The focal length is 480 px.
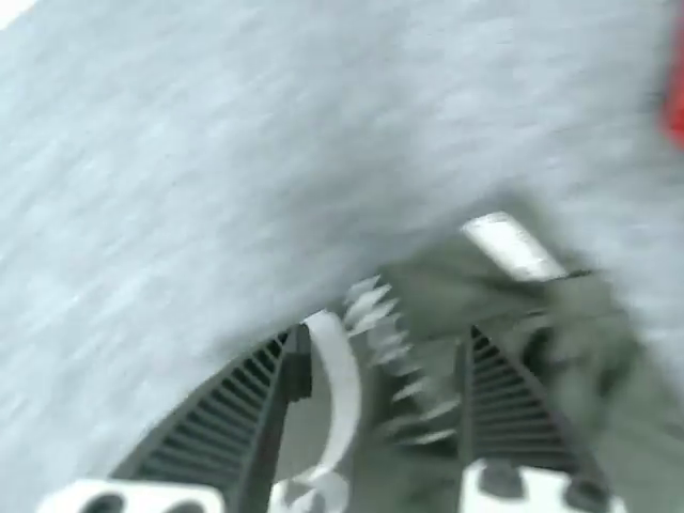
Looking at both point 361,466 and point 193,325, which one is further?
point 193,325

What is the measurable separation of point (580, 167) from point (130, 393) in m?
0.23

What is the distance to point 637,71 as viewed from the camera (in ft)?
0.75

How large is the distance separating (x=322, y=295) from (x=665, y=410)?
5.88 inches

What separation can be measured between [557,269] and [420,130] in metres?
0.09

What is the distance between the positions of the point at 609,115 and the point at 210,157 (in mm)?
191

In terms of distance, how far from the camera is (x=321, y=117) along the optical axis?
0.24 metres

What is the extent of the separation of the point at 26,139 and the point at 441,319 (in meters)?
0.23

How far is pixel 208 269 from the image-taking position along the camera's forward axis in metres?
0.23

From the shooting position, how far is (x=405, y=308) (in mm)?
203

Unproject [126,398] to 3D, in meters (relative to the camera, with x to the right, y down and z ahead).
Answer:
(-0.099, 0.065, 0.223)

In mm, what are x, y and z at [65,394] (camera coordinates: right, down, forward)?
(-128, 64, 226)

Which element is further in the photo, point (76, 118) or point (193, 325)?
point (76, 118)

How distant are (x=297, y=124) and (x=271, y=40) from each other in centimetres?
4.9

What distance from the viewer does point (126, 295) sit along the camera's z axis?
23.2cm

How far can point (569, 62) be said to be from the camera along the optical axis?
232mm

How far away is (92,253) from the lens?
238 millimetres

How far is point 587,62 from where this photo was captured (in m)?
0.23

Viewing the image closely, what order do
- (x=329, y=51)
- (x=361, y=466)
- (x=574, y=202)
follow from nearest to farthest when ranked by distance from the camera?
(x=361, y=466) → (x=574, y=202) → (x=329, y=51)

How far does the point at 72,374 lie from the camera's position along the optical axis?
0.747ft

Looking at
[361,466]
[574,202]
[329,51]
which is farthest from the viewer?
[329,51]

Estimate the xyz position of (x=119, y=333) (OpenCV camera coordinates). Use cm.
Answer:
(-10.5, 3.6, 22.9)

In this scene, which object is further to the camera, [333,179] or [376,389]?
[333,179]
